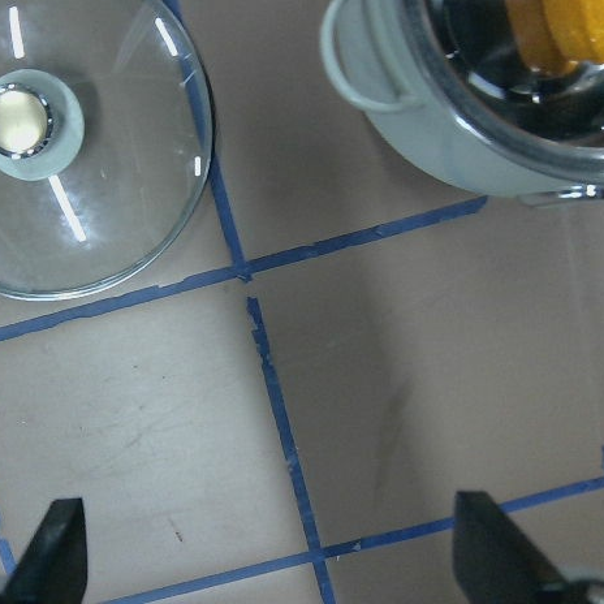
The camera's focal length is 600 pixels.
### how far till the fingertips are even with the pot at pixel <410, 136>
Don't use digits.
twenty centimetres

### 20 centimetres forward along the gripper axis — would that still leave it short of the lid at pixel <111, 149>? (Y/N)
Y

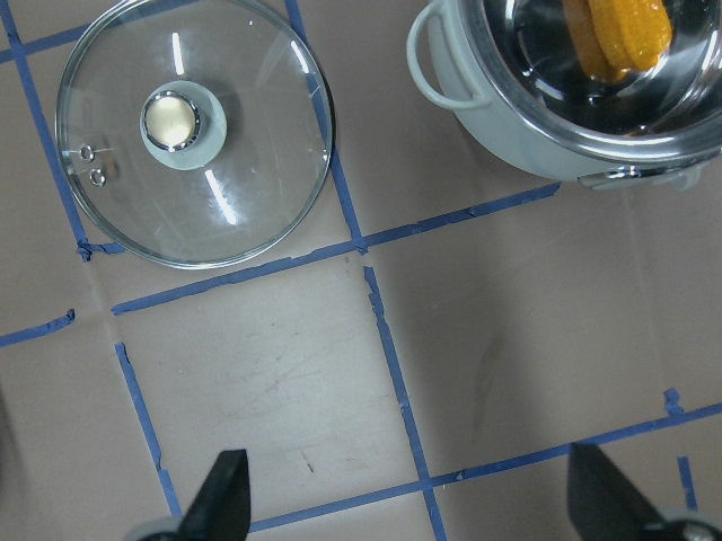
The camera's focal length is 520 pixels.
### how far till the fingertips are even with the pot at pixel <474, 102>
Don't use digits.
nineteen centimetres

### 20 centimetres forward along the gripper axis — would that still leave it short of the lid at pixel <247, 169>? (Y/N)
Y

